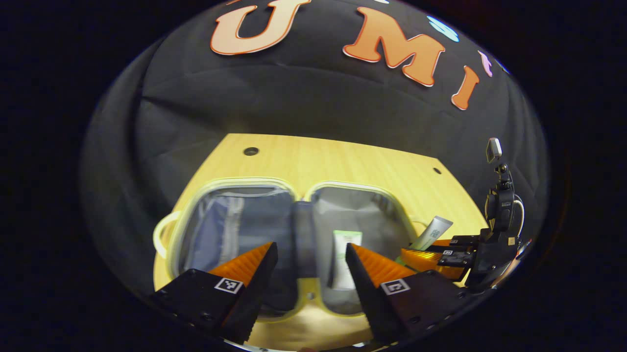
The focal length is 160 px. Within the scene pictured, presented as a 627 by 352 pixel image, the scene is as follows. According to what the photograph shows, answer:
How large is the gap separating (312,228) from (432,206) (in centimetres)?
45.8

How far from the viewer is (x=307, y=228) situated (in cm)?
23.8

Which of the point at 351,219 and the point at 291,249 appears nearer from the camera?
the point at 291,249

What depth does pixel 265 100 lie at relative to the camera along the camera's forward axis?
17.43 inches

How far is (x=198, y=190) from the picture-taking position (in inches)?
10.09

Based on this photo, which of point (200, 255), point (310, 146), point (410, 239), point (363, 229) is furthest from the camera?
point (310, 146)

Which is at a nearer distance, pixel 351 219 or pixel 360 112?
pixel 351 219

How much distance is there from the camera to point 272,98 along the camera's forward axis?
43.7 centimetres

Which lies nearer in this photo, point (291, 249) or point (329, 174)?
point (291, 249)

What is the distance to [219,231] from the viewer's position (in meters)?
0.234

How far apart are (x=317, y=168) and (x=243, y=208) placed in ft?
0.883

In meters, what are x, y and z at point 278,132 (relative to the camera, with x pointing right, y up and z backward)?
(-0.134, 0.201, -0.572)

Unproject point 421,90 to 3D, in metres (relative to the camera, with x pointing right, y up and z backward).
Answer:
(0.401, 0.372, -0.380)

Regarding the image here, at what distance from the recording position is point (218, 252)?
0.662ft

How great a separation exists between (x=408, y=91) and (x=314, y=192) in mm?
529

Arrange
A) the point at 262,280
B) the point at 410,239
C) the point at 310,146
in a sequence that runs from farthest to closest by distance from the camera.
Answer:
1. the point at 310,146
2. the point at 410,239
3. the point at 262,280

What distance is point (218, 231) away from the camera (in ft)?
0.766

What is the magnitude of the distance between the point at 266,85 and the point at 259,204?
1.331ft

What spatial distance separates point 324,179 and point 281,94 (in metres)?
0.343

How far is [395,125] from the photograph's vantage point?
0.540 m

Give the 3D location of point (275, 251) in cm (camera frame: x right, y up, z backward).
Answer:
(-3.6, -7.9, -13.0)

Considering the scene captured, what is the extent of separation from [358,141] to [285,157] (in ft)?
1.053

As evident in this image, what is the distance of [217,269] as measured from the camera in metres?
0.073
